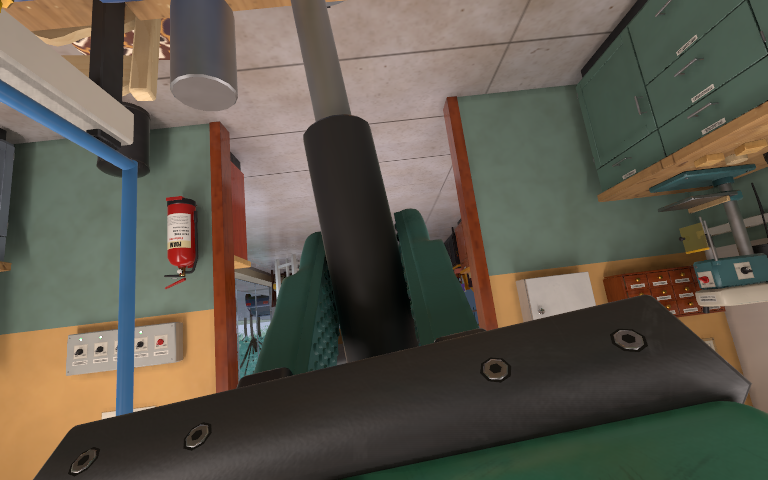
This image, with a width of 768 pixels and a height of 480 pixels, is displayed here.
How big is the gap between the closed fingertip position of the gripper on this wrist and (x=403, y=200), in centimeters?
438.6

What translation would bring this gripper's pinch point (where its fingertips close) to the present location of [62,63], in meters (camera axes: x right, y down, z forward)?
(-0.343, -0.192, 0.241)

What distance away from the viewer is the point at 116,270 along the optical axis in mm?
2167

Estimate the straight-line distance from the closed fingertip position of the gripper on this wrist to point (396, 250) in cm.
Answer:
3.2

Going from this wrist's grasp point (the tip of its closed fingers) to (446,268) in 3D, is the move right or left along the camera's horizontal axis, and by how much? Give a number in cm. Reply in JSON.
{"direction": "right", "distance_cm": 2.5}

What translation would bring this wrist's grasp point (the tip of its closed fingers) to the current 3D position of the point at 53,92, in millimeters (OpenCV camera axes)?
(-342, -156, 229)

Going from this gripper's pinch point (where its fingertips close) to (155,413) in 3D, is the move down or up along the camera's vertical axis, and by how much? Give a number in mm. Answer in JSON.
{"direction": "down", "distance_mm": 32}

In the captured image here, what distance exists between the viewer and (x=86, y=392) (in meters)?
2.03

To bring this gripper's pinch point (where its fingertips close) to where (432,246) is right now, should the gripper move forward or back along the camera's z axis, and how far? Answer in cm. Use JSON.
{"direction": "back", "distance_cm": 3.7}

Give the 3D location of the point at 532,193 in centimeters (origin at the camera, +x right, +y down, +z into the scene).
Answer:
(93.3, -29.2, 227.4)

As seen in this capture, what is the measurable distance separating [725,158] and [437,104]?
5.062 ft

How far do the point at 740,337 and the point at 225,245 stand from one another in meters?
3.04

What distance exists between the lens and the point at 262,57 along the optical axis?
6.062 feet

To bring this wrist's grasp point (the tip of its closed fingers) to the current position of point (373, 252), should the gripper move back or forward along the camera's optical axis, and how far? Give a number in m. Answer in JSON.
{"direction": "back", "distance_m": 0.036}

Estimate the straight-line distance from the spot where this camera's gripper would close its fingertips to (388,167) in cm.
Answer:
335.0

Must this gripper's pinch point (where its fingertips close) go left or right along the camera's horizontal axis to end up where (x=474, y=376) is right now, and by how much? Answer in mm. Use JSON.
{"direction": "right", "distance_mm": 21}

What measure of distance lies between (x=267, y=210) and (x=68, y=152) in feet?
6.73

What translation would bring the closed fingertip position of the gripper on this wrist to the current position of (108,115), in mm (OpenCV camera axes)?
(-340, -157, 304)

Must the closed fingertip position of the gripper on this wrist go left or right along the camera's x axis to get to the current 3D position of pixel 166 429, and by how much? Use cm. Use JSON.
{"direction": "left", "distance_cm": 3.1}

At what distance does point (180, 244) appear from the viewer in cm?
203.3
